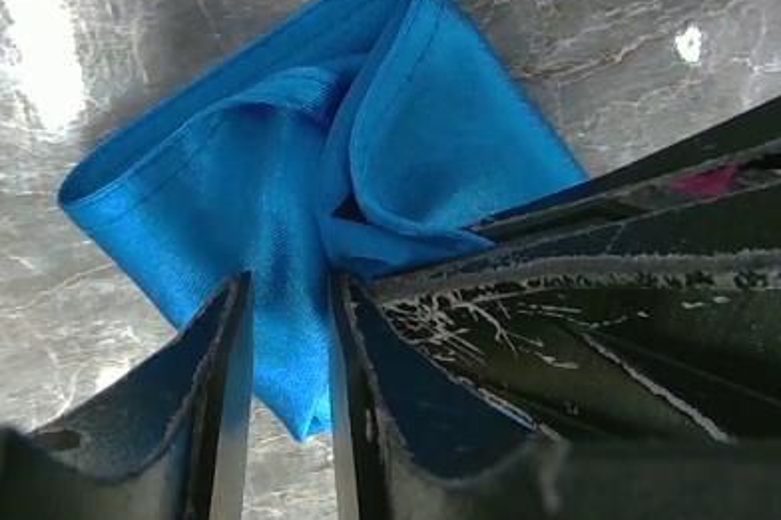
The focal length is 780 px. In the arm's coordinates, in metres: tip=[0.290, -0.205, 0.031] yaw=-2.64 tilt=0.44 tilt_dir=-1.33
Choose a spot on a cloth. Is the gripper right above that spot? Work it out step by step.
Cloth: at (369, 128)
Where the gripper would land: (289, 293)
Gap right in the picture ≈ 0.014 m
Gap up in the picture ≈ 0.033 m
Picture right, in the arm's axes = (cos(yaw), sin(yaw)) = (cos(-2.64), sin(-2.64)) = (-0.877, -0.481)
Picture up, in the arm's axes = (-sin(yaw), cos(yaw)) = (0.481, -0.877)
Move = gap right × picture right + gap up × picture up = 0.014 × (-0.877, -0.481) + 0.033 × (0.481, -0.877) = (0.004, -0.036) m
New position = tip + move = (0.290, -0.205) + (0.004, -0.036) = (0.294, -0.241) m
Distance to move = √(0.004² + (-0.036)²) = 0.036 m
Lined up (within 0.02 m)? 0.036 ≥ 0.02, so no
